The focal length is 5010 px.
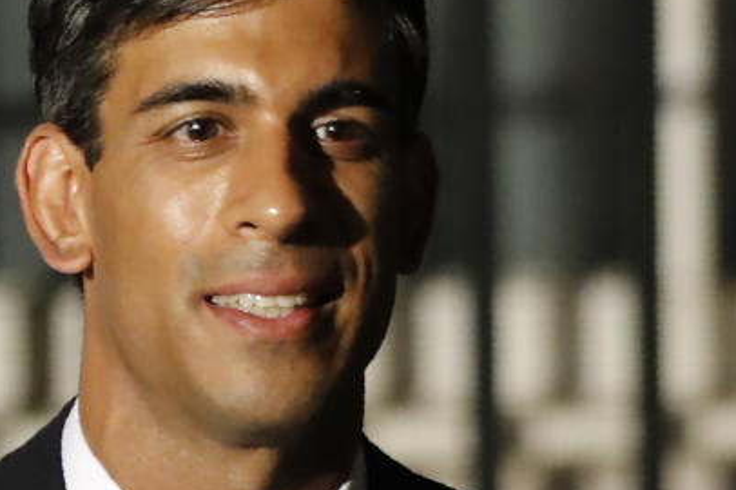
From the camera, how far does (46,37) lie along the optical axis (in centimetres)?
308

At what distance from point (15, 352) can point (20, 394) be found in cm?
11

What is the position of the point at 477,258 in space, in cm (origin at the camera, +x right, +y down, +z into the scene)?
(16, 2, 724)

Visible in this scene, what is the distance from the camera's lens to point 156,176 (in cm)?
288

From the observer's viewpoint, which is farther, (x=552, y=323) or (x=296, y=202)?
(x=552, y=323)

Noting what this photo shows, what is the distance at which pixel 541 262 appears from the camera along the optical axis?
43.7 feet

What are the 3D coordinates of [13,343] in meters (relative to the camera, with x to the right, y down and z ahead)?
(-0.85, 0.24, 11.97)

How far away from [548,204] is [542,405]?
0.82m

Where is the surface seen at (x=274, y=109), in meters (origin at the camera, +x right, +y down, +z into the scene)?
(-0.05, -0.08, 2.84)

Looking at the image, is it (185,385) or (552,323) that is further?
(552,323)

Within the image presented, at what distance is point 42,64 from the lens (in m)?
3.09

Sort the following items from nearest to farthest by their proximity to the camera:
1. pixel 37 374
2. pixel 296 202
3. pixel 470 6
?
pixel 296 202
pixel 470 6
pixel 37 374

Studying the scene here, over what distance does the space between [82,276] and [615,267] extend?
33.8 feet

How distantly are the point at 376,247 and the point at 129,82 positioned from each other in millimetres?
176

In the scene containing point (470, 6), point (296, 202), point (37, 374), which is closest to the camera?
point (296, 202)

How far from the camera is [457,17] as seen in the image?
478 inches

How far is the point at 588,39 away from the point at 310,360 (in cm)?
1042

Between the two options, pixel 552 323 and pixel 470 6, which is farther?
pixel 552 323

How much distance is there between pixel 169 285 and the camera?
9.38ft

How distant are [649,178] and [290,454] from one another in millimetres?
4354

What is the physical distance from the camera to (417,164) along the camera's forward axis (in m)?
2.99

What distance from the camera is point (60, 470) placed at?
10.6ft

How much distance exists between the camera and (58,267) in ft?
10.2
